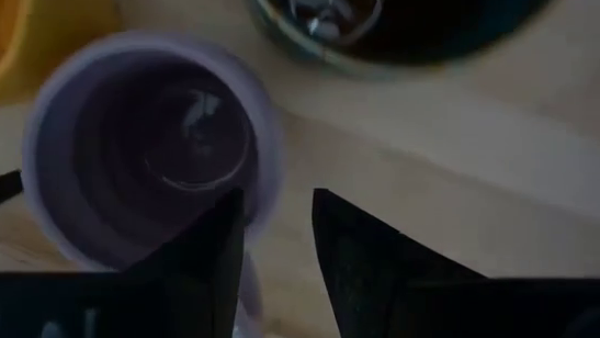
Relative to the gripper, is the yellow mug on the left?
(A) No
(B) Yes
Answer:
B
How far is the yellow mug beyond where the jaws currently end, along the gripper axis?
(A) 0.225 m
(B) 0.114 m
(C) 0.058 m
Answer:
B
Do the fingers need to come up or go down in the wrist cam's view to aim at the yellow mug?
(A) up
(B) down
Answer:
A
